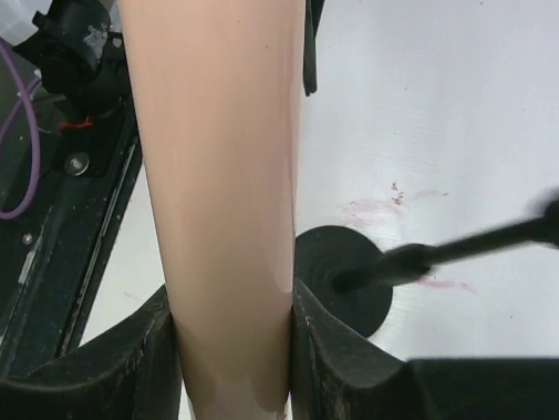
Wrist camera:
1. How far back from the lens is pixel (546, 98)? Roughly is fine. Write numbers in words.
four hundred seventy-one millimetres
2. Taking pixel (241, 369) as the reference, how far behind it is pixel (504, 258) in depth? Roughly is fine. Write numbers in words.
three hundred four millimetres
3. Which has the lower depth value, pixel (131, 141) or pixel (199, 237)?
pixel (199, 237)
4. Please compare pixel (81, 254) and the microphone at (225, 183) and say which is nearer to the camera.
the microphone at (225, 183)
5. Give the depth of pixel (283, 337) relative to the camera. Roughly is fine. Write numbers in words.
one hundred twelve millimetres
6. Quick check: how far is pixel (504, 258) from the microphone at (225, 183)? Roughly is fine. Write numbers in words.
three hundred ninety-nine millimetres
